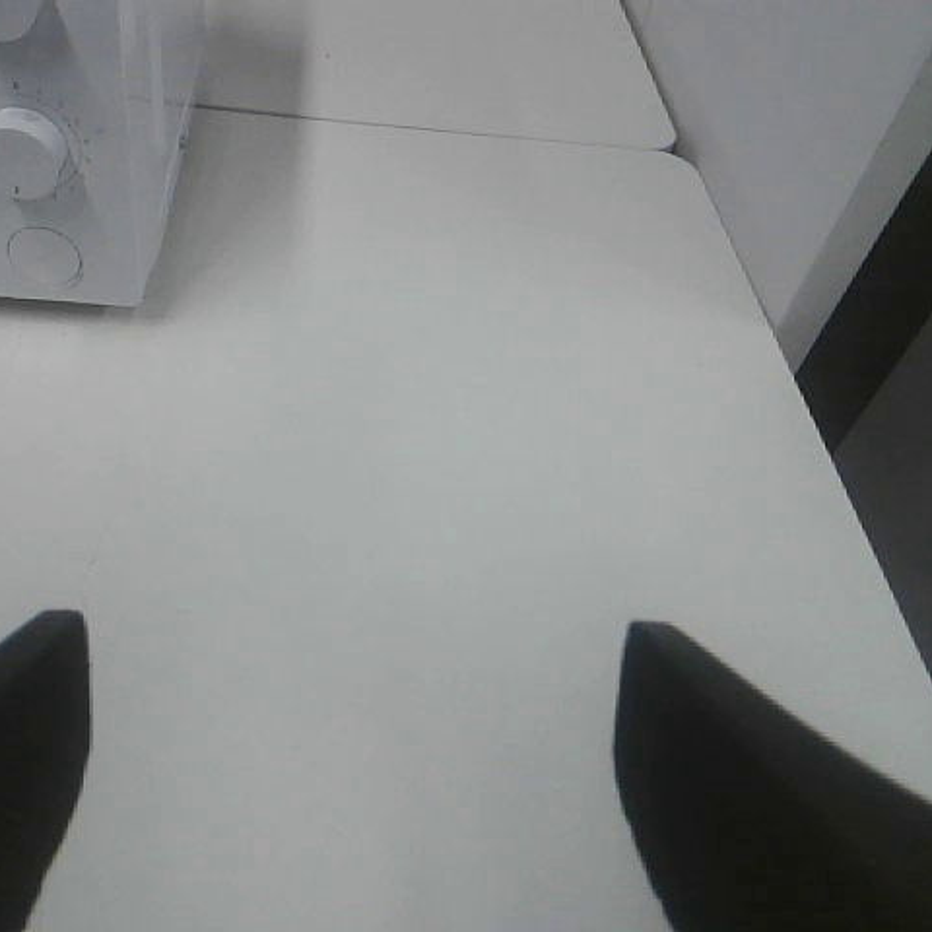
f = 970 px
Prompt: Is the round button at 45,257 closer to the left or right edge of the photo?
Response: left

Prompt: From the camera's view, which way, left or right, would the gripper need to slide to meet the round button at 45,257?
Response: left

